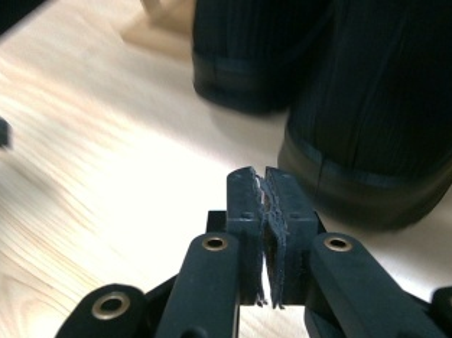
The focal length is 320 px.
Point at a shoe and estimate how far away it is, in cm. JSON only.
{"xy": [256, 36], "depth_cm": 17.4}
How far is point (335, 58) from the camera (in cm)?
12.1
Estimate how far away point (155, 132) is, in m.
0.246
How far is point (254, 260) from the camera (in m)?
0.080
